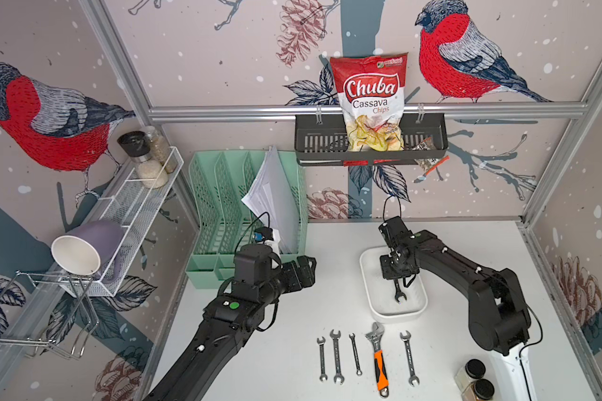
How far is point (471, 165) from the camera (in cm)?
114.4
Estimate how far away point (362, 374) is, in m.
0.884
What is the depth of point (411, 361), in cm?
89.9
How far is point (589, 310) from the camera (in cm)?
97.5
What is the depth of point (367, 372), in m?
0.885
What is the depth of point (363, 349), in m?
0.925
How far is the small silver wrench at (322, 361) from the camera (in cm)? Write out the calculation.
Endpoints: (320, 340), (323, 382)
Actual span ≈ 10.9 cm
Apparent span = √((323 − 320)² + (382 − 340)²) = 42 px
Focal length ≈ 340 px
Depth = focal length × actual span / apparent span = 340 × 10.9 / 42 = 88.2 cm
